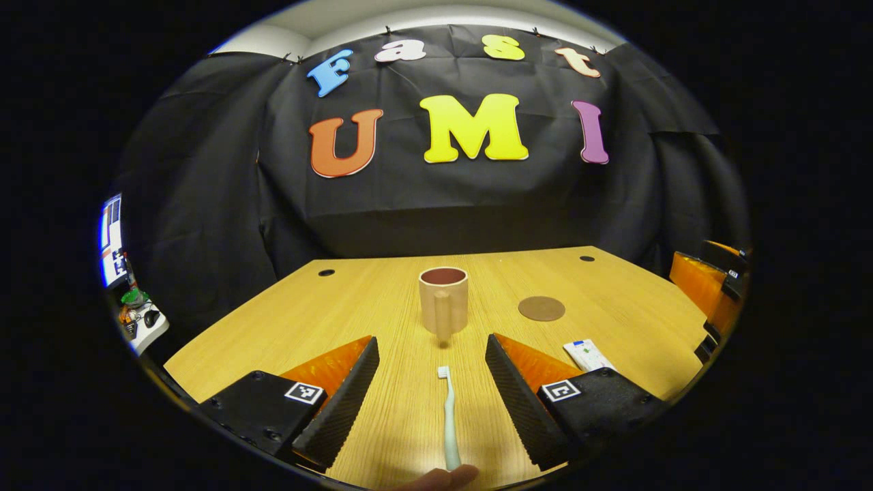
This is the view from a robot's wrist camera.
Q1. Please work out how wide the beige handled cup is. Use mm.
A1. 63

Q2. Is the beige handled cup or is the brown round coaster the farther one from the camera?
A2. brown round coaster

